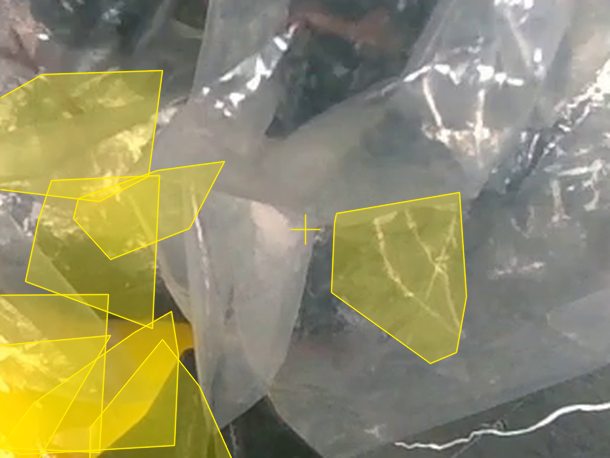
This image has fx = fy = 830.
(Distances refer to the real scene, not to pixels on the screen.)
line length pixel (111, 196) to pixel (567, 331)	0.101 m
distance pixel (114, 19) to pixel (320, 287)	0.072 m
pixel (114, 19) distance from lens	0.174 m
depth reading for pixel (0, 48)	0.175 m
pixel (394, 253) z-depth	0.180 m
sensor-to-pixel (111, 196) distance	0.176 m
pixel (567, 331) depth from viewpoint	0.179 m
